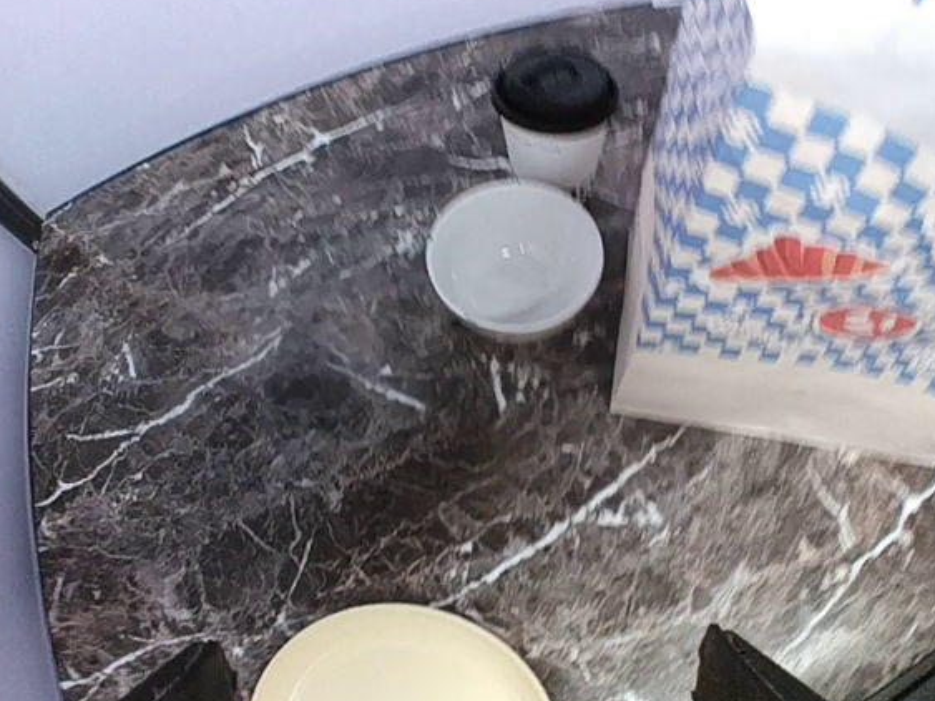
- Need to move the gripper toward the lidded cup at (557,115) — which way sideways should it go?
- right
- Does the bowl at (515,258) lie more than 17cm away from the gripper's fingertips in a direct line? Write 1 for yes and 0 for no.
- 1
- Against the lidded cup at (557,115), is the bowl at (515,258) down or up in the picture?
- down
